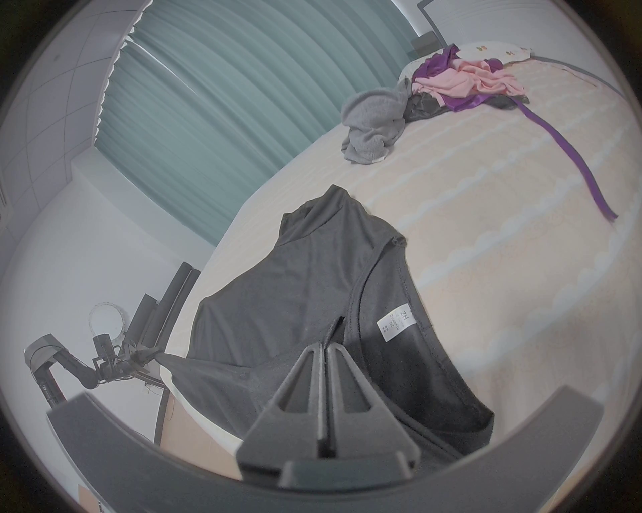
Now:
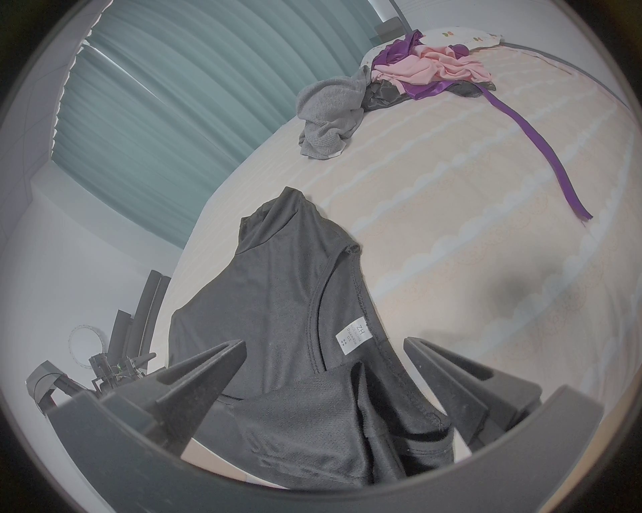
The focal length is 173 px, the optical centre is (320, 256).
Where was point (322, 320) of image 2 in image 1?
[364, 307]
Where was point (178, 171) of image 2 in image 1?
[218, 171]
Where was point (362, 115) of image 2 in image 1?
[403, 125]
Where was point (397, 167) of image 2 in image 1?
[439, 171]
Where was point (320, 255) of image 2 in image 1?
[364, 247]
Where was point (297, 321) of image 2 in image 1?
[337, 307]
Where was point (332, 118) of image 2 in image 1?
[377, 125]
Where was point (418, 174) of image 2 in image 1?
[460, 177]
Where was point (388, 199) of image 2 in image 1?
[432, 198]
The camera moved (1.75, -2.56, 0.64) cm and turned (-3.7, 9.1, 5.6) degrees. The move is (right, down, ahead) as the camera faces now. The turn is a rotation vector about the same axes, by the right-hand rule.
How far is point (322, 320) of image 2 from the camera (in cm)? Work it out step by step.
Same point in image 1: (364, 307)
Lens distortion: small
With the camera's turn undone = (364, 307) rotated by (3.7, -9.1, -5.6) degrees = (339, 291)
Shift in y = 291 - 320 = -29 px
Pixels from centre = 291 - 256 = 35 px
Depth = (focal length * move down - pixels from centre * move ahead) / shift = (173 * (-2.56) - 35 * 0.64) / (-29) = (-442.88 - 22.4) / (-29) = -465.28 / (-29) = 16.0 cm
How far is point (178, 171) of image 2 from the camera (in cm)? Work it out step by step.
Same point in image 1: (218, 171)
Lens distortion: too large to triangulate
Depth by eye ≈ 134.6 cm
